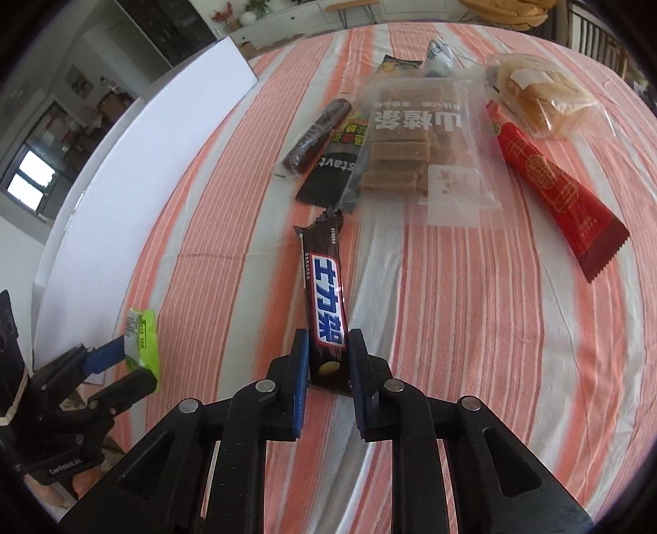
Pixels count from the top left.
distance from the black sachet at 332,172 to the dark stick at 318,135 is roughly 0.047 m
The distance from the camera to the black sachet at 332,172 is 0.158 m.
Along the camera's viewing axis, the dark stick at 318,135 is 0.178 m out.
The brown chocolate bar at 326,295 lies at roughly 0.118 m from the camera.
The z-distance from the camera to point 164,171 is 0.238 m.
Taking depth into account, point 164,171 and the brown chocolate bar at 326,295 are 0.259 m apart.
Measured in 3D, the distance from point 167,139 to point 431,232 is 0.293 m.
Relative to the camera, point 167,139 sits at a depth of 0.225 m.
